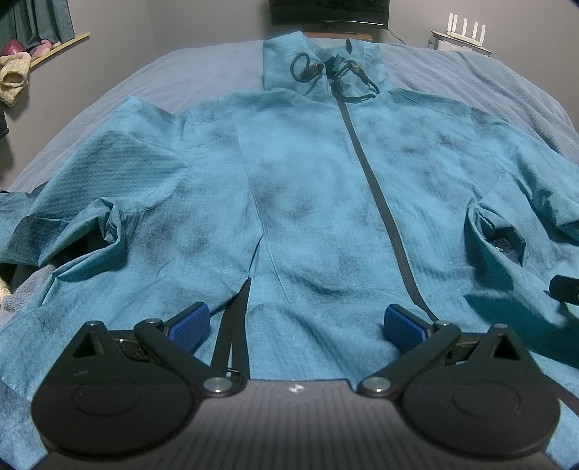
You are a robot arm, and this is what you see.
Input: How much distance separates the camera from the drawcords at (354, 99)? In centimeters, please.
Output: 44.1 centimeters
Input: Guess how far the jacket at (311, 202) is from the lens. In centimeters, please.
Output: 31.0 centimeters
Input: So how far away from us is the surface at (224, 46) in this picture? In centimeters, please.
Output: 82.9 centimeters
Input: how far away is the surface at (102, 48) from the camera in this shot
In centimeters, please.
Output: 118.1 centimeters
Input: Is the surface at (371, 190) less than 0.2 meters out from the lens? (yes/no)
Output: no
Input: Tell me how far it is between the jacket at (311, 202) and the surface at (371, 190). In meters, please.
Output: 0.077 meters
